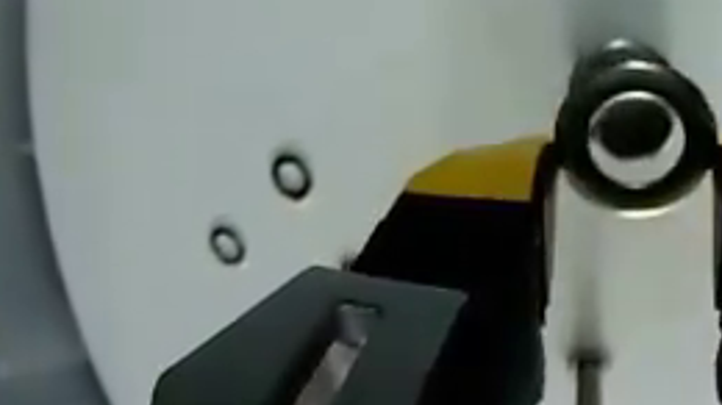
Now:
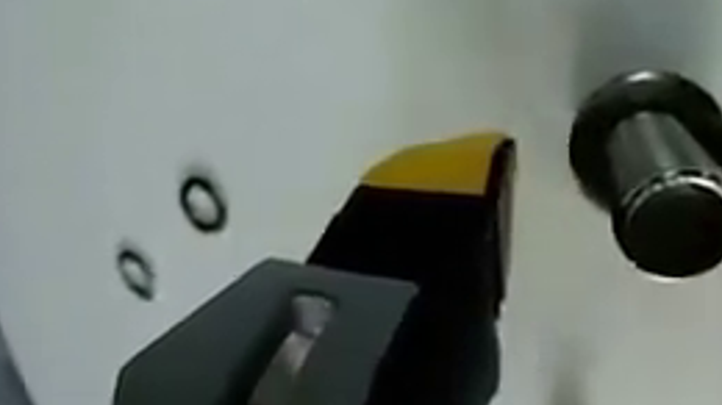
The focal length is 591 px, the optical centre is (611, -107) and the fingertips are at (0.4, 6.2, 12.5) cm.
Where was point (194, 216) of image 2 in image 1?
[284, 187]
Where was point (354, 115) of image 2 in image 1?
[408, 98]
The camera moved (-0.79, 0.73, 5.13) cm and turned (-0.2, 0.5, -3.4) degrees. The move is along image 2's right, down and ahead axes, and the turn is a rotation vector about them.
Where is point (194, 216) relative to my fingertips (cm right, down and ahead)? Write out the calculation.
In image 1: (284, 187)
Lens distortion: too large to triangulate
Estimated depth ~ 12.5 cm
Right of the camera ~ -12.6 cm
Down from the camera ~ 9.8 cm
From the fingertips = (right, down, depth) - fingertips = (-12.6, 9.8, 12.5) - (0.4, 6.2, 12.5) = (-13.0, 3.6, 0.0) cm
Between the fingers? no
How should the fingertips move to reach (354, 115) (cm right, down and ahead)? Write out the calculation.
In image 1: (408, 98)
Lens distortion: too large to triangulate
Estimated depth ~ 13.5 cm
Right of the camera ~ -6.7 cm
Down from the camera ~ 5.8 cm
From the fingertips = (right, down, depth) - fingertips = (-6.7, 5.8, 13.5) - (0.4, 6.2, 12.5) = (-7.1, -0.4, 1.0) cm
Between the fingers? no
